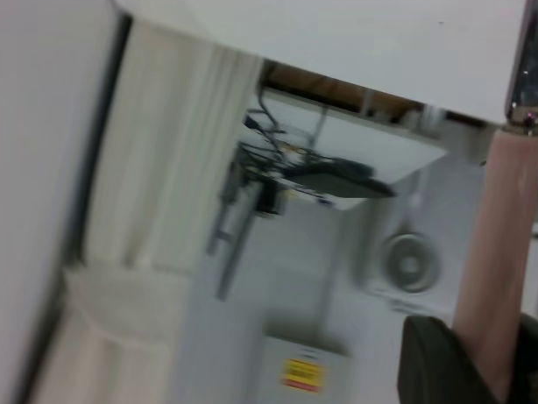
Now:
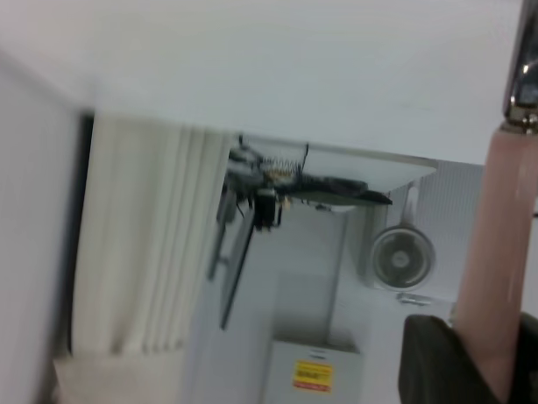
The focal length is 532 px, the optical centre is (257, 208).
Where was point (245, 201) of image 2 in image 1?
[249, 183]
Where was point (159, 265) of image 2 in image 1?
[175, 185]
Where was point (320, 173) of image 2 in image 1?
[329, 153]
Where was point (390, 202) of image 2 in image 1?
[394, 195]
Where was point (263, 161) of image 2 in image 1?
[275, 131]
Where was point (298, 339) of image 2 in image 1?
[289, 336]
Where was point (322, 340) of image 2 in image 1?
[313, 340]
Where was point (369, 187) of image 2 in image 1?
[376, 175]
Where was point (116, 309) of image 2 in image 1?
[130, 222]
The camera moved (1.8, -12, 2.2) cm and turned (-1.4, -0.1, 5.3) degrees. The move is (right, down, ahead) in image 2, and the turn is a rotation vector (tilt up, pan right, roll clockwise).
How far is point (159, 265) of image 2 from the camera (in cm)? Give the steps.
In image 1: (175, 185)
Lens distortion: small
Corrected for the turn = (175, 185) rotated by (1.4, 0.1, -5.3) degrees = (173, 180)
Parallax in y = 180 − 265 = -85 px
Pixels from centre = 180 − 208 = -28 px
Depth = (focal length × move down − pixels from centre × move ahead) ÷ parallax = (532 × (-12) − (-28) × 2.2) ÷ (-85) = (-6384 − (-61.6)) ÷ (-85) = -6322.4 ÷ (-85) = 74.4 cm
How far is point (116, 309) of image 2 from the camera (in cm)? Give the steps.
In image 1: (130, 222)
Lens distortion: small
Corrected for the turn = (130, 222) rotated by (1.4, 0.1, -5.3) degrees = (132, 221)
Parallax in y = 221 − 309 = -88 px
Pixels from centre = 221 − 208 = 13 px
Depth = (focal length × move down − pixels from centre × move ahead) ÷ parallax = (532 × (-12) − 13 × 2.2) ÷ (-88) = (-6384 − 28.6) ÷ (-88) = -6412.6 ÷ (-88) = 72.9 cm
